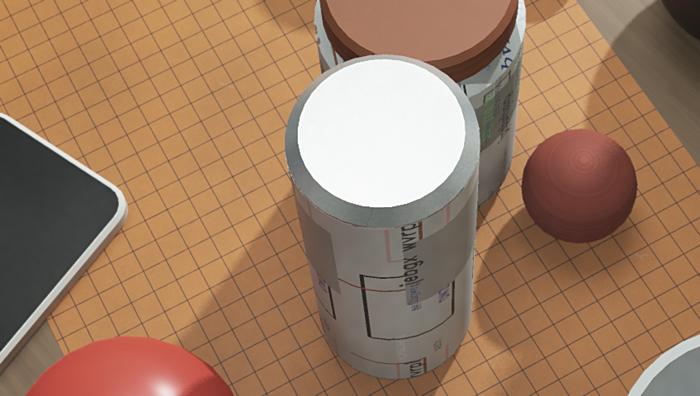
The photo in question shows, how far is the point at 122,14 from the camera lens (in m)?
0.575

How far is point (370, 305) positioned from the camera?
43.9 centimetres

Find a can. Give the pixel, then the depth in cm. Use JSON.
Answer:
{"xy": [387, 210], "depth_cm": 38.5}

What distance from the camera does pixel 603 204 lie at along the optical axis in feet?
1.612

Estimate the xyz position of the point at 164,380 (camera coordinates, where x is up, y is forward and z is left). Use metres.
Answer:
(-0.055, 0.440, 0.056)

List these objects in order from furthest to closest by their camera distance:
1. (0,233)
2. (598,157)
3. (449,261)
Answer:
(0,233)
(598,157)
(449,261)

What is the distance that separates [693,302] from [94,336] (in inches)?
8.27

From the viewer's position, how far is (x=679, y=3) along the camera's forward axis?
0.521 meters

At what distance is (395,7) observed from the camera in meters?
0.437

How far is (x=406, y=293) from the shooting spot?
0.430 metres

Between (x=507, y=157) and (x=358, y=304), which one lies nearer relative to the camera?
(x=358, y=304)

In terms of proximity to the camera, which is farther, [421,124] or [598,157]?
[598,157]

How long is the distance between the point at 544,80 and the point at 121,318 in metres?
0.180

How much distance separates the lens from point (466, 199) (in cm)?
40.0

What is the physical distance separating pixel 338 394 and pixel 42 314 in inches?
4.27

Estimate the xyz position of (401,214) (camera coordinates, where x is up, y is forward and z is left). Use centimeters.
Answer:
(-0.4, 38.5, -1.4)

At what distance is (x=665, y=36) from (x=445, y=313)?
0.539ft

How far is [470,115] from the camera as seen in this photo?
0.397m
